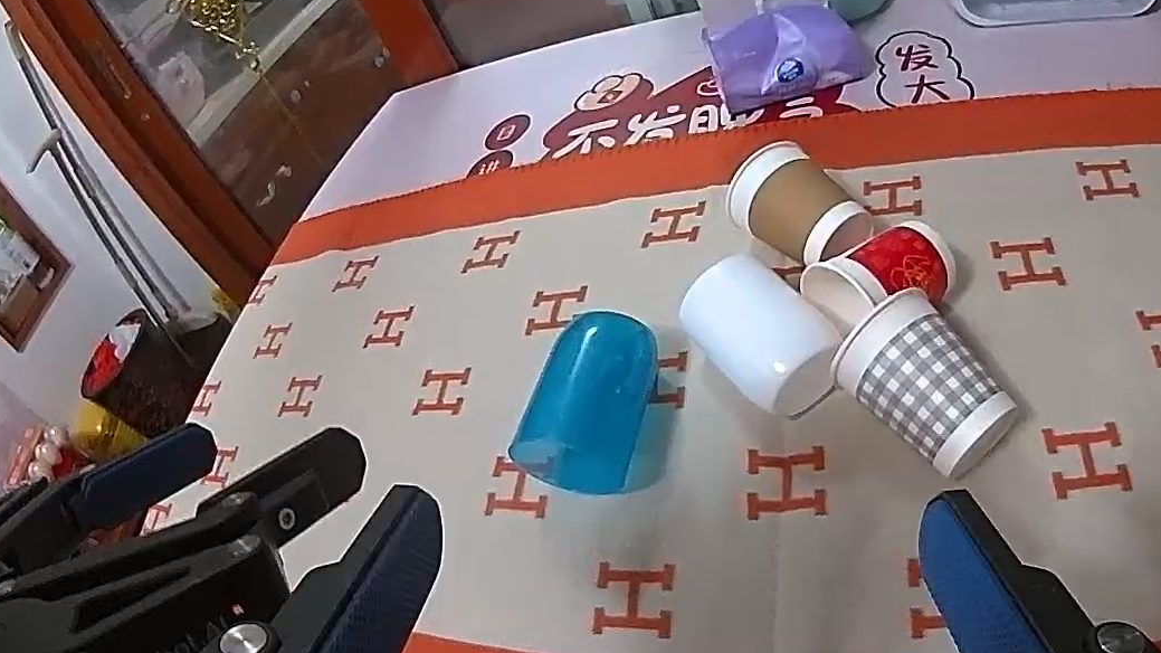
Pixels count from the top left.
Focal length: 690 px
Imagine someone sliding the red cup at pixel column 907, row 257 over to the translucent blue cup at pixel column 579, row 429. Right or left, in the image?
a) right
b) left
b
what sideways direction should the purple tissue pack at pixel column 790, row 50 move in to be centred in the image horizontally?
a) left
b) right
a
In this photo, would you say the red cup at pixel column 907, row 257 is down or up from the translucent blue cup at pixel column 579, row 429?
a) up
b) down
a
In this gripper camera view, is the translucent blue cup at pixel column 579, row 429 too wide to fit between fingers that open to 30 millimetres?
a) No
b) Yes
b
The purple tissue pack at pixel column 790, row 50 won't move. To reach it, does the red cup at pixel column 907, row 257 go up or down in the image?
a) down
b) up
b
